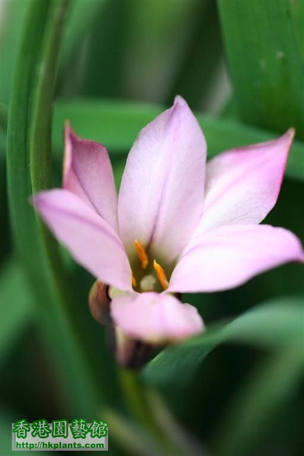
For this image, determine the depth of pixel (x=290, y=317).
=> 11.4 centimeters.
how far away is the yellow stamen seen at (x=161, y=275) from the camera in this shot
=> 10.7 centimeters.
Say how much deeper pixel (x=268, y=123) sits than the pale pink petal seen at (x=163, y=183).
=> 2.3 centimeters.
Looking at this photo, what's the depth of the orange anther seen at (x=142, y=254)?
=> 10.9 centimeters.
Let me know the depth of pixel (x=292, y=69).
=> 11.6 centimeters.
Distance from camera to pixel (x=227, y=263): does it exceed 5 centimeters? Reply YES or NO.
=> YES.
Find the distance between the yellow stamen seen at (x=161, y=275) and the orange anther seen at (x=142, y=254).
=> 0.4 centimeters.
